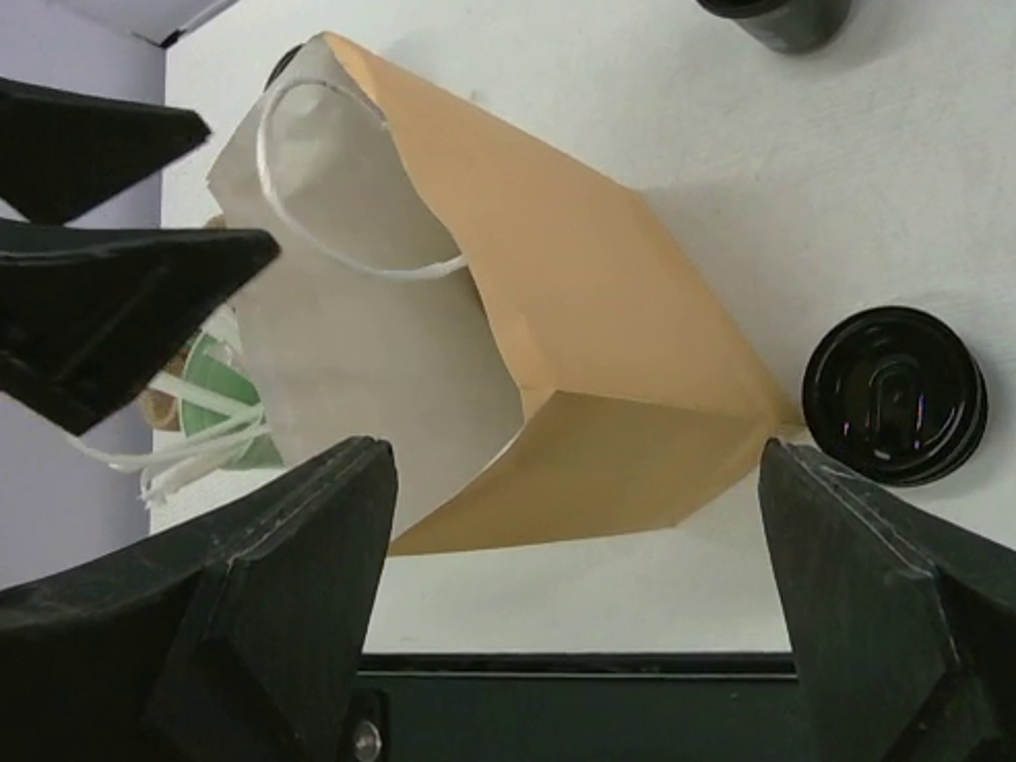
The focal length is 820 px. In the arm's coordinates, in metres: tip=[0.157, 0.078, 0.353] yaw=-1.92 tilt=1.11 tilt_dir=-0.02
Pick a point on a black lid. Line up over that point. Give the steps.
Black lid: pixel (893, 383)
Where the gripper would land: (911, 423)
Gap right in the image ≈ -0.008 m
Gap up in the image ≈ 0.020 m
Image right, in the arm's axes = (cos(yaw), sin(yaw)) = (cos(-1.92), sin(-1.92)) = (-0.342, -0.940)
Image up, in the arm's axes = (-sin(yaw), cos(yaw)) = (0.940, -0.342)
Move = gap right · image right + gap up · image up = -0.008 · (-0.342, -0.940) + 0.020 · (0.940, -0.342) = (0.022, 0.001) m
New position = tip + move = (0.157, 0.078) + (0.022, 0.001) = (0.179, 0.079) m
Distance to move = √(0.022² + 0.001²) = 0.022 m
Lined up before the move (within 0.02 m)? 0.022 ≥ 0.02, so no
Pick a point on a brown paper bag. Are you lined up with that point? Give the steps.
Brown paper bag: pixel (566, 389)
Where the gripper would land: (911, 423)
Gap right in the image ≈ -0.076 m
Gap up in the image ≈ 0.011 m
Image right, in the arm's axes = (cos(yaw), sin(yaw)) = (cos(-1.92), sin(-1.92)) = (-0.342, -0.940)
Image up, in the arm's axes = (-sin(yaw), cos(yaw)) = (0.940, -0.342)
Move = gap right · image right + gap up · image up = -0.076 · (-0.342, -0.940) + 0.011 · (0.940, -0.342) = (0.036, 0.068) m
New position = tip + move = (0.157, 0.078) + (0.036, 0.068) = (0.193, 0.146) m
Distance to move = √(0.036² + 0.068²) = 0.077 m
Lined up (within 0.02 m)? 0.077 ≥ 0.02, so no
